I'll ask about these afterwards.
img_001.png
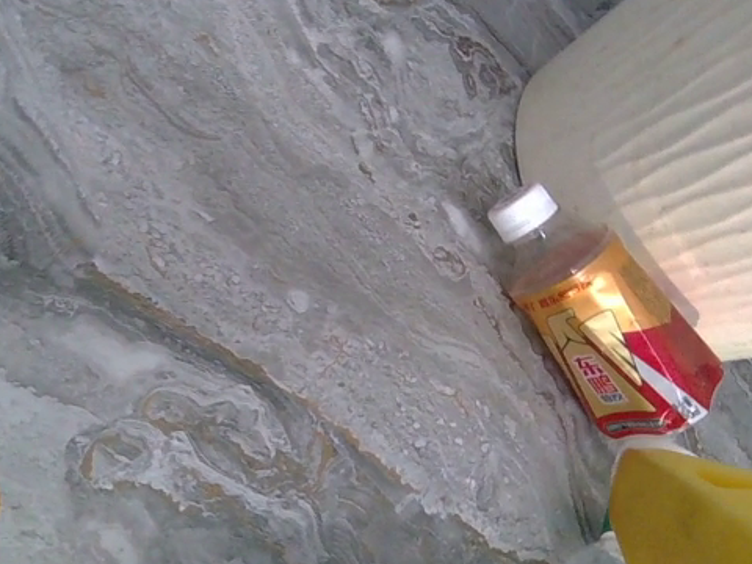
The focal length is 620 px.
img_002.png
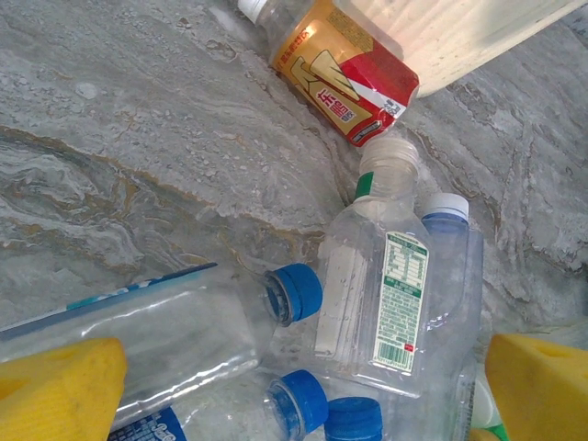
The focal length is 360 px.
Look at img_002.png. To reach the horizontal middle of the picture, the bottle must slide right.
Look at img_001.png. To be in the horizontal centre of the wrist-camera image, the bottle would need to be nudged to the left.
